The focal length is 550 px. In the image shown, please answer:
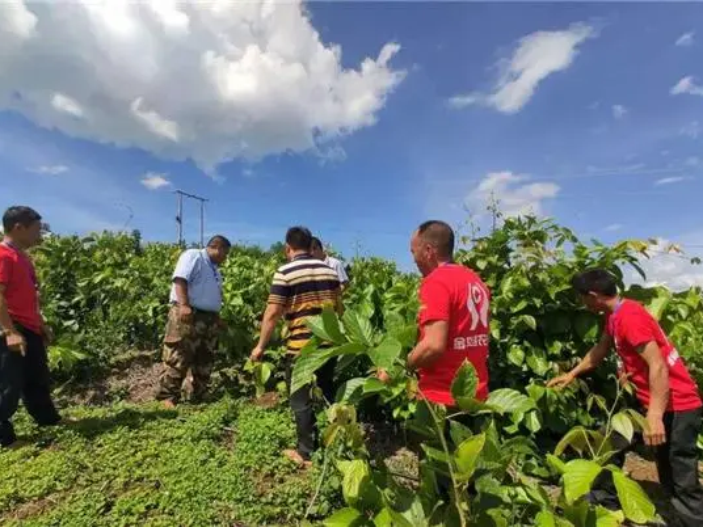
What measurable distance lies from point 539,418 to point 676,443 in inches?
34.0

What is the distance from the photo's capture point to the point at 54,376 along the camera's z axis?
22.0 feet

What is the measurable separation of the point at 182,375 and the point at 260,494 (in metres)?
2.46

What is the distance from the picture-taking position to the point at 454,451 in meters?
1.86

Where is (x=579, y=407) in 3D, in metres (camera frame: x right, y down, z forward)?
(1.71, 1.08, 4.12)

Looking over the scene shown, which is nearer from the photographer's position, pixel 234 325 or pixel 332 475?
pixel 332 475

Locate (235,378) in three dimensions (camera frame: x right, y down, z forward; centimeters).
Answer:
(-138, 137, 650)

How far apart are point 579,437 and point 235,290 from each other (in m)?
5.69

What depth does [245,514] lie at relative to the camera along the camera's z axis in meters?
3.53

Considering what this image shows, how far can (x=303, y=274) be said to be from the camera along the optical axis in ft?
14.4

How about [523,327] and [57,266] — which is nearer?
[523,327]

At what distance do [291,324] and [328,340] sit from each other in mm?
2535

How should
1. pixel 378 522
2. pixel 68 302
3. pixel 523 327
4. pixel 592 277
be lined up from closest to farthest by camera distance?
pixel 378 522
pixel 592 277
pixel 523 327
pixel 68 302

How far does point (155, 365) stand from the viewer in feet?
23.6

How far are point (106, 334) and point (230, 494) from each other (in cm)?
433

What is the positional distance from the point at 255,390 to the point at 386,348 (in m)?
4.77

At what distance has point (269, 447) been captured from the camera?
4508 millimetres

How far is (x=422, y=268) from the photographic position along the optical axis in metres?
2.99

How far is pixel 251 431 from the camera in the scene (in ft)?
15.8

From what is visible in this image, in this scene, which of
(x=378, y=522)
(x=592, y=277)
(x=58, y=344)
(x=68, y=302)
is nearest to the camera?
(x=378, y=522)

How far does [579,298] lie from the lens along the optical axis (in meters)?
3.92

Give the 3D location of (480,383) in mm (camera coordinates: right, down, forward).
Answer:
(685, 637, 2906)
